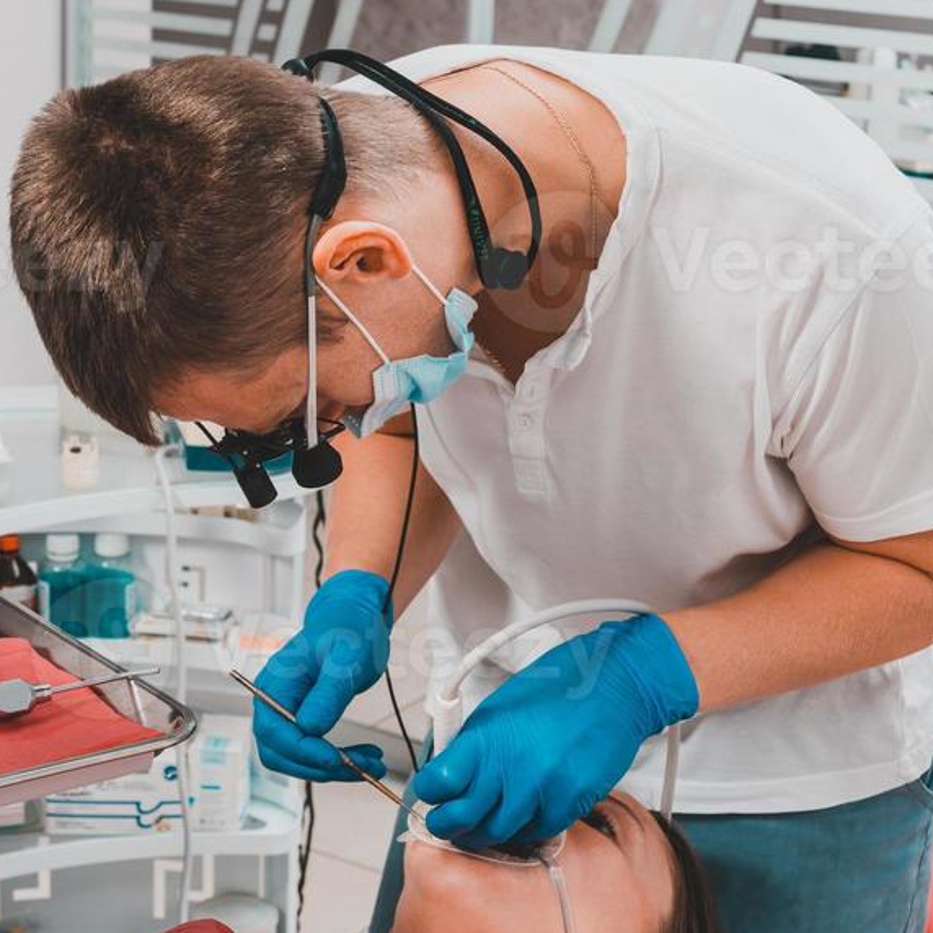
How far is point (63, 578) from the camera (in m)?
1.986
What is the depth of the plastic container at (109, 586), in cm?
199.8
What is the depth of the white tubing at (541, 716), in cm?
126.4
